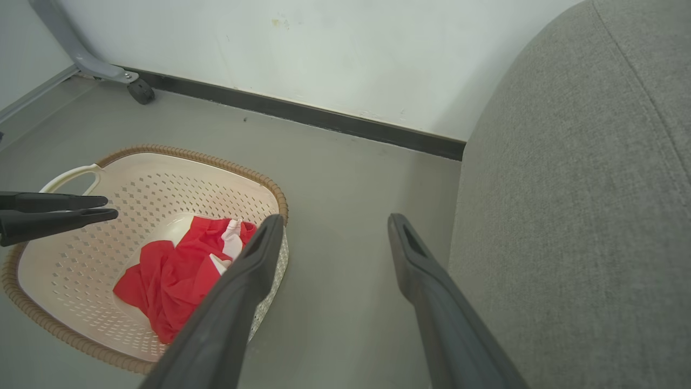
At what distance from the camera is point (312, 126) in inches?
23.63

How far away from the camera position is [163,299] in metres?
0.347

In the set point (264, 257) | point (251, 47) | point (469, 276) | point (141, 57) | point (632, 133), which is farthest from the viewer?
point (141, 57)

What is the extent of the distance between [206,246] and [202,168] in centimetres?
12.7

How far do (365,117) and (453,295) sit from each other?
520 mm

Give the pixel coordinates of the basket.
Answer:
(178,178)

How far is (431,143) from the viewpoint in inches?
20.72

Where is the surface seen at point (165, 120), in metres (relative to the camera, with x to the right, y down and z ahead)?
(-0.440, -0.232, 0.624)

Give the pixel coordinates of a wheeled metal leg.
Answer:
(142, 92)

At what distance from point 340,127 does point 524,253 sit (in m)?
0.489

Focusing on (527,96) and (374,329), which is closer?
(527,96)

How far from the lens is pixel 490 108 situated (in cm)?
33.6

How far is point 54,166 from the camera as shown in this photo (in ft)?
1.818

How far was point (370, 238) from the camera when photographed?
451 mm

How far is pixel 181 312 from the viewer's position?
1.092 ft

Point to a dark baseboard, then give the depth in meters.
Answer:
(303, 113), 0.586 meters

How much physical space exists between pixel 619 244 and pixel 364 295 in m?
0.328

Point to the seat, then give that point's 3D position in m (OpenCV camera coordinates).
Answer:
(583, 216), at (0.116, 0.000, 0.125)

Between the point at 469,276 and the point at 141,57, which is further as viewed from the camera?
the point at 141,57

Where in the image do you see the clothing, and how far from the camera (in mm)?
(173, 275), 374 mm

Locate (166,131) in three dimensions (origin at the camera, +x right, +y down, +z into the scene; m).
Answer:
(-0.424, -0.200, 0.604)

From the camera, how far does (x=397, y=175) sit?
0.520 meters
